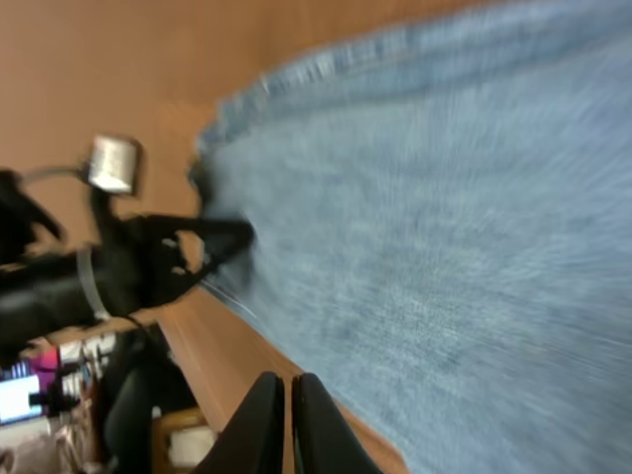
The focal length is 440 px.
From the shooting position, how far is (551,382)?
7.37 inches

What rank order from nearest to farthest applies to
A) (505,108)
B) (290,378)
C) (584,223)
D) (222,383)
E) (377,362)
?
(584,223)
(505,108)
(377,362)
(290,378)
(222,383)

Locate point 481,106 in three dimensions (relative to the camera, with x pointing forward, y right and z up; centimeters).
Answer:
(20.7, 7.7, 6.1)

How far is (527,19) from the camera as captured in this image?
187 mm

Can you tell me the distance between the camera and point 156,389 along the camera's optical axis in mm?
1837

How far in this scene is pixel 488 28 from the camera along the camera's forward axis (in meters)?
0.202

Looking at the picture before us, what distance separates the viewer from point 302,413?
7.2 centimetres

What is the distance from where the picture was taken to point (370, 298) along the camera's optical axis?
0.919 feet

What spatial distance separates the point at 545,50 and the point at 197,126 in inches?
17.55

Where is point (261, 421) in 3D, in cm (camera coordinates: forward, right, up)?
(6.9, -0.9, -2.9)

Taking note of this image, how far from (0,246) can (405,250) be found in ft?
0.882

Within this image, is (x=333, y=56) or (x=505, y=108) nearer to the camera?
(x=505, y=108)

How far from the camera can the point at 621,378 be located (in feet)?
0.544

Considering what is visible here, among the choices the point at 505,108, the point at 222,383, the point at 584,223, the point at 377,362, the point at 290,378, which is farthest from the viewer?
the point at 222,383

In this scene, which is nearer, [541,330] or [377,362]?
[541,330]

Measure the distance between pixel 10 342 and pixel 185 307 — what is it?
356 mm

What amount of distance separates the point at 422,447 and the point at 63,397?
3.463 meters

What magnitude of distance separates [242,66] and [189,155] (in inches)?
7.66

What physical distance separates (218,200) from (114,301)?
0.131 metres

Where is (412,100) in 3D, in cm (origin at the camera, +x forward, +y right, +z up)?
(24.3, 5.3, 7.5)

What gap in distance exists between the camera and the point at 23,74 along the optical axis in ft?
2.098

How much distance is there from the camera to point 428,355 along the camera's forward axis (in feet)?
0.799

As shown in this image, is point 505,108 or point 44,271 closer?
point 505,108
